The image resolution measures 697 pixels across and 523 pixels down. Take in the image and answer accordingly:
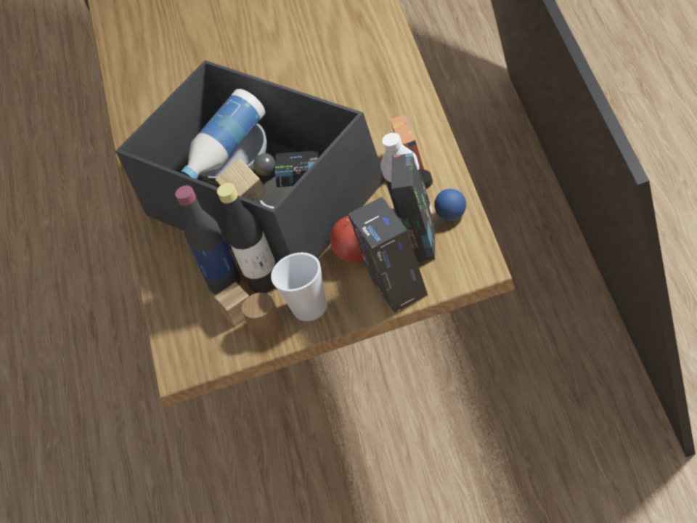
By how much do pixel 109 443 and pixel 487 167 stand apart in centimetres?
107.8

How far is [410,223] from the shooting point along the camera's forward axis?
9.332ft

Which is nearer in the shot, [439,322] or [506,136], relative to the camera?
[439,322]

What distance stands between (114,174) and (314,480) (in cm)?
116.4

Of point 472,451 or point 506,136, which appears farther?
point 506,136

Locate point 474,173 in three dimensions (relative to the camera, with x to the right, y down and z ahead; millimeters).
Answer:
(293, -204, 3940)

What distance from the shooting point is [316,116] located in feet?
9.997

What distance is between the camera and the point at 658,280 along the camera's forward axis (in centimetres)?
290.4

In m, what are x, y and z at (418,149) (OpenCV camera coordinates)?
(0.129, -0.204, 3.104)

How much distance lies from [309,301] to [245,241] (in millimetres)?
150

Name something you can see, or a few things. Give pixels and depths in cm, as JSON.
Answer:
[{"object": "cube", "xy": [232, 303], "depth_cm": 289.4}]

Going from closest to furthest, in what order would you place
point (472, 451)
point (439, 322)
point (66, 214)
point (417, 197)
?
point (417, 197) < point (472, 451) < point (439, 322) < point (66, 214)

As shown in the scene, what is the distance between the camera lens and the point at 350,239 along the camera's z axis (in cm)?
289.5

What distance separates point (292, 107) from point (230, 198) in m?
0.333

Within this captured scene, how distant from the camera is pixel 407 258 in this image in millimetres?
2783

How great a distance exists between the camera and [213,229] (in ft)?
9.460

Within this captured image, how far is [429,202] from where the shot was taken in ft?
9.760

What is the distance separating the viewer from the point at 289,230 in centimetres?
288.8
